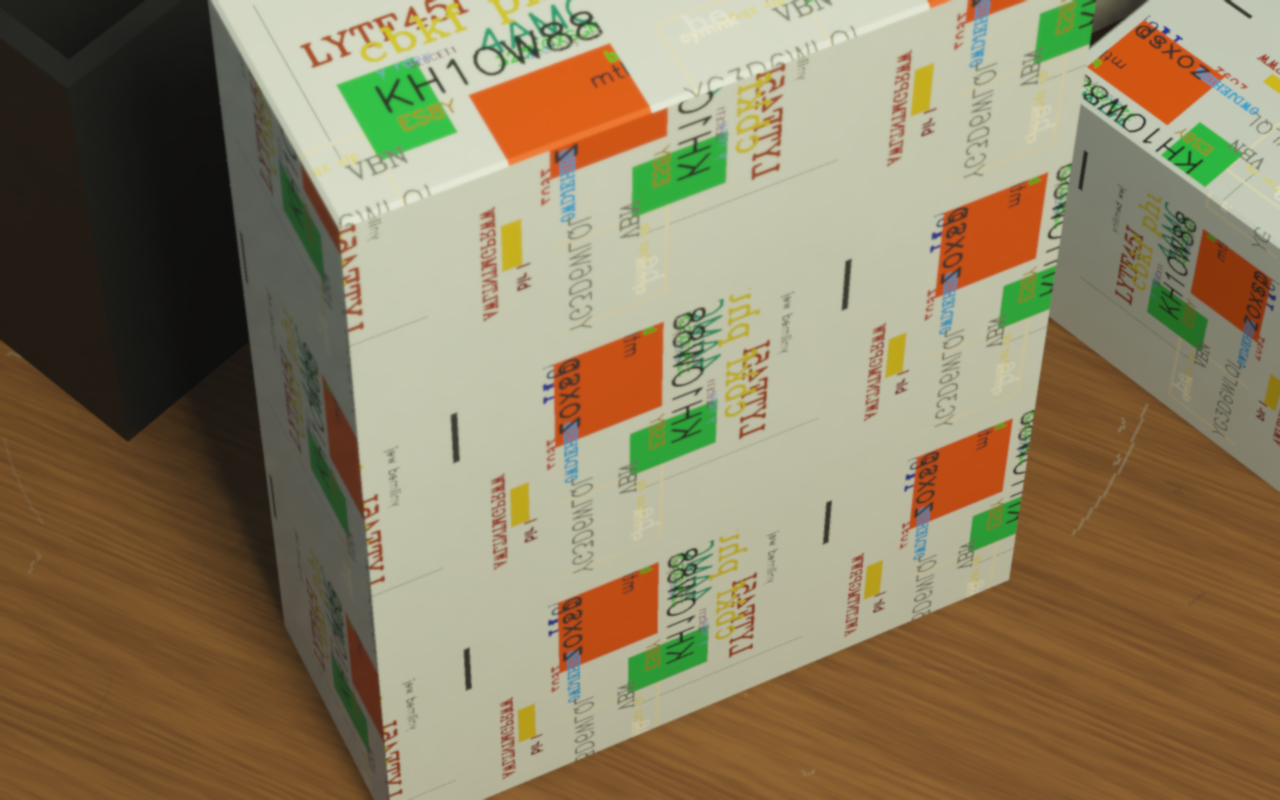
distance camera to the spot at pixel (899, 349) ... 76 cm
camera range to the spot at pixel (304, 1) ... 68 cm
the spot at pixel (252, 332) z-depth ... 76 cm
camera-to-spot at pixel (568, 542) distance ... 76 cm
